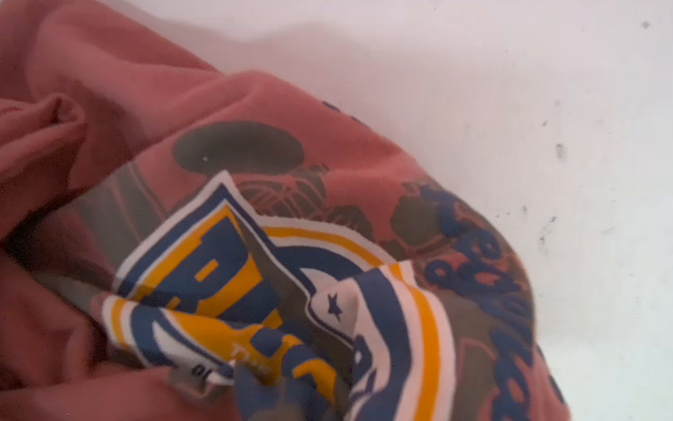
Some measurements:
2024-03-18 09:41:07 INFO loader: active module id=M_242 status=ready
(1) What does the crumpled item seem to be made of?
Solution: It seems to be made of soft fabric.
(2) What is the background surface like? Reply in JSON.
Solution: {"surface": "plain, whitish, with a few dark marks"}
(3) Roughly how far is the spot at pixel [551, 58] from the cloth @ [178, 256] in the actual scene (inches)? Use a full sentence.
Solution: The vector from the spot at pixel [551, 58] to the cloth @ [178, 256] has a length of 5.9 in.
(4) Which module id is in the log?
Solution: Module id M_242
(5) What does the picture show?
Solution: A crumpled reddish-pink garment or cloth with a blue, white and yellow printed design lies against a pale, marked surface.
